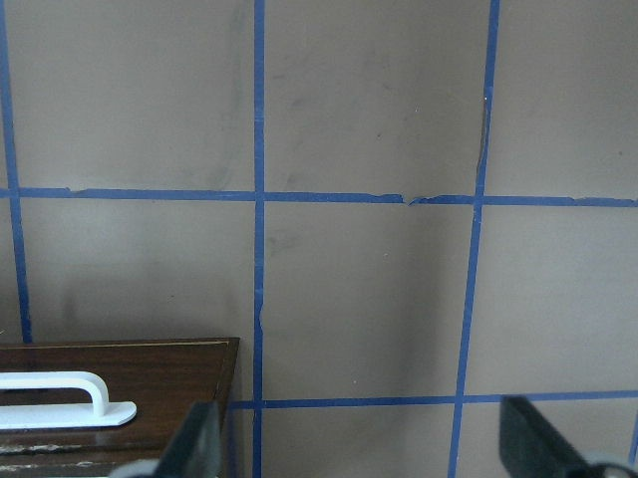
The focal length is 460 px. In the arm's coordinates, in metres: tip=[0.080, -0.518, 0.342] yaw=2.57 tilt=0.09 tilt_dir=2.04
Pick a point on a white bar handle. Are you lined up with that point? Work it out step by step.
White bar handle: at (12, 380)
Where the gripper would land: (307, 249)
Error right in the picture ~ -0.223 m
Error up in the picture ~ -0.063 m
Picture right, in the arm's axes = (cos(yaw), sin(yaw)) = (cos(2.57), sin(2.57)) = (-0.841, 0.541)
Picture up, in the arm's axes = (-sin(yaw), cos(yaw)) = (-0.541, -0.841)
Move = error right * picture right + error up * picture up = -0.223 * (-0.841, 0.541) + (-0.063) * (-0.541, -0.841) = (0.222, -0.068) m
Goal = tip + move = (0.080, -0.518) + (0.222, -0.068) = (0.302, -0.586) m
Distance to move = sqrt(0.222**2 + (-0.068)**2) = 0.232 m
Lined up (within 0.02 m)? 0.232 >= 0.02, so no
